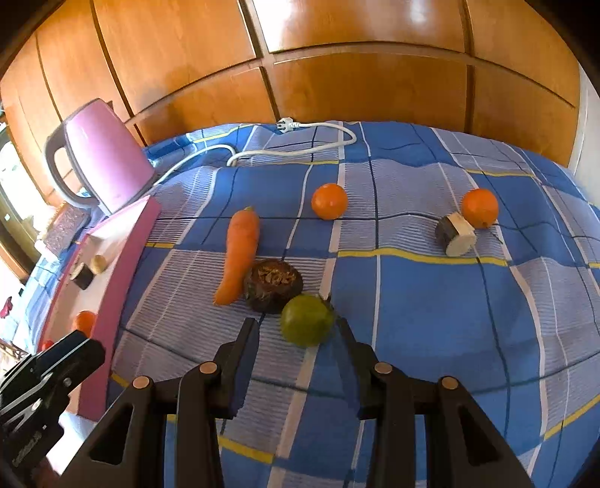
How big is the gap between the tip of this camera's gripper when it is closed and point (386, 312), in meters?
0.062

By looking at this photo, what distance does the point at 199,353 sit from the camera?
0.147 metres

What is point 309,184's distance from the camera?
254mm

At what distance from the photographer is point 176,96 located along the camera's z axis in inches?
14.32

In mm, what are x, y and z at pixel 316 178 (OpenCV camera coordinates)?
(26, -98, 259)

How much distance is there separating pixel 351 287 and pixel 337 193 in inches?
3.47

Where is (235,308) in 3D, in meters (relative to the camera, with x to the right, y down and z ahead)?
(-0.045, 0.036, 0.169)

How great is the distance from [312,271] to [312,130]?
0.890 ft

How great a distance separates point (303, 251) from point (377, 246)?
0.204 feet

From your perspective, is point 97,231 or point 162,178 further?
point 162,178

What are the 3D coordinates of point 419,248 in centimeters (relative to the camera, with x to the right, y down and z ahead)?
(10.3, -1.1, 17.0)

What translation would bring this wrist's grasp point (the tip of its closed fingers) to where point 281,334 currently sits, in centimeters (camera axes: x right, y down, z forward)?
(-1.0, 1.2, 2.0)

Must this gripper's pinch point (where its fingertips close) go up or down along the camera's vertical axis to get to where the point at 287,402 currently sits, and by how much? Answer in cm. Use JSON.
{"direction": "down", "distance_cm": 4.5}

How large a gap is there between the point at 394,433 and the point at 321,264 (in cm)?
14.4

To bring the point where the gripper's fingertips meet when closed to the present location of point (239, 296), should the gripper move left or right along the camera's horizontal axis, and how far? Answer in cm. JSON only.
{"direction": "left", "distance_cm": 4.1}

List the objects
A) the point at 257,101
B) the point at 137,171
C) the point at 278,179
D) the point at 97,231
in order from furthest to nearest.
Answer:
the point at 257,101
the point at 137,171
the point at 97,231
the point at 278,179

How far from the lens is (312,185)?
0.824 ft

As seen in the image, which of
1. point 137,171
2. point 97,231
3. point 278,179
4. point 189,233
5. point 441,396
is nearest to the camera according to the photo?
point 441,396

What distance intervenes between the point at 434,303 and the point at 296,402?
0.111 meters

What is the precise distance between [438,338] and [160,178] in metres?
0.489

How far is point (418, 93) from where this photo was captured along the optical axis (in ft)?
0.949

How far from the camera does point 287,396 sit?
0.393ft

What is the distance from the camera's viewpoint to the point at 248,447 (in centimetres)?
9.9

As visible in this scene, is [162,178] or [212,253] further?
[162,178]

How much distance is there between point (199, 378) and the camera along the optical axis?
0.221 feet

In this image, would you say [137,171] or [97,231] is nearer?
[97,231]

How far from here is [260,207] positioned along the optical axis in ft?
0.806
